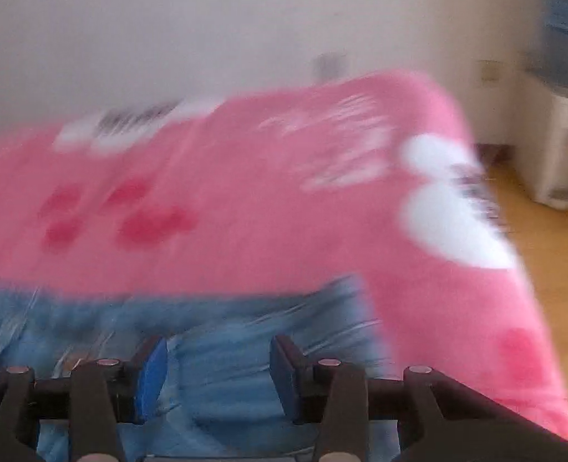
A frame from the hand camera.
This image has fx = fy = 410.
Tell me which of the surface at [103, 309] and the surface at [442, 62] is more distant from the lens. surface at [442, 62]
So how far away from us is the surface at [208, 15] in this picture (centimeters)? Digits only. 112.5
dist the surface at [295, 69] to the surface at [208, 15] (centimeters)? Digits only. 31.5
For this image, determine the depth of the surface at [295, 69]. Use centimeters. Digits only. 121.8
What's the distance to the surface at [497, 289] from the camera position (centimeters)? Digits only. 24.2
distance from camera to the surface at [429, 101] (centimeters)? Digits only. 48.3
